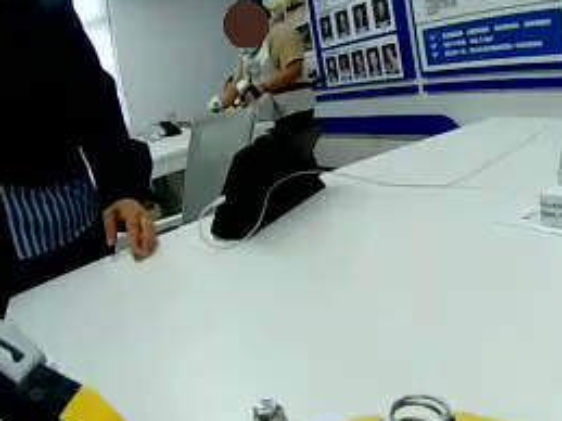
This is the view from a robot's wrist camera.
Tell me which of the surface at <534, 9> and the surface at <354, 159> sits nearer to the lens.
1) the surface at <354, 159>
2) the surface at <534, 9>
2) the surface at <534, 9>
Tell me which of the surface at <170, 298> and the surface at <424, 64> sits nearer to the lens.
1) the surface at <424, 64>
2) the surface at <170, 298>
2) the surface at <170, 298>
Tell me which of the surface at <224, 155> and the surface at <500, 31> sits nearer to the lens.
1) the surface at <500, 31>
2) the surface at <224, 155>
2) the surface at <224, 155>
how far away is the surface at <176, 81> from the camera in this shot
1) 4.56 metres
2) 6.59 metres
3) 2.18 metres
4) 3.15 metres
1) 4.56 metres
